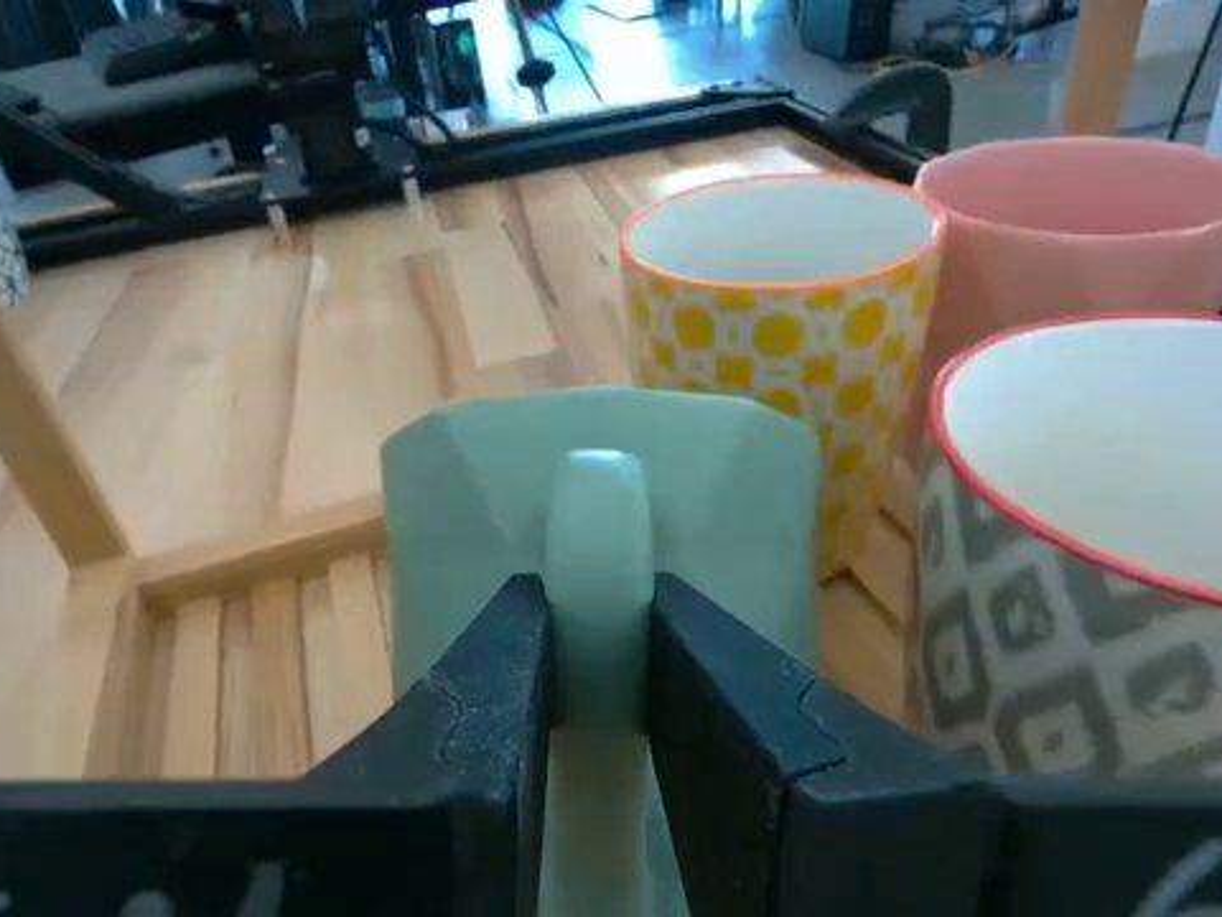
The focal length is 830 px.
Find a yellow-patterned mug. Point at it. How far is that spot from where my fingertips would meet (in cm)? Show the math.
Where the fingertips would meet: pixel (601, 606), depth ≈ 10.9 cm
Yellow-patterned mug: pixel (780, 332), depth ≈ 20.4 cm
Forward = object depth - fingertip depth = 20.4 - 10.9 = 9.5 cm
Right of the fingertips ≈ 5.3 cm
Down from the fingertips ≈ -5.1 cm
Distance = sqrt(forward^2 + right^2 + down^2) = sqrt(9.5^2 + 5.3^2 + (-5.1)^2) = 12.0 cm
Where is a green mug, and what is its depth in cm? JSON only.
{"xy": [604, 472], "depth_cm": 10.7}
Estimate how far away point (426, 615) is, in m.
0.145
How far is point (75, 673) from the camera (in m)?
0.244
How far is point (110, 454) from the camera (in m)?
0.395
